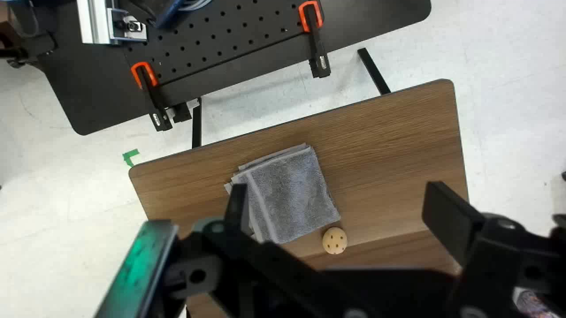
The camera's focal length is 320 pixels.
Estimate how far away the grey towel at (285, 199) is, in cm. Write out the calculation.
Actual span: about 17.7 cm
Edges: (268, 155), (300, 236)
Apparent span = sqrt((300 - 268)^2 + (236 - 155)^2) = 87 px
Distance = focal length * actual span / apparent span = 320 * 17.7 / 87 = 65.1 cm
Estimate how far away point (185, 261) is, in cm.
10.9
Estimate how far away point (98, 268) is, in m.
1.548
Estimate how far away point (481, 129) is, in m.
1.361
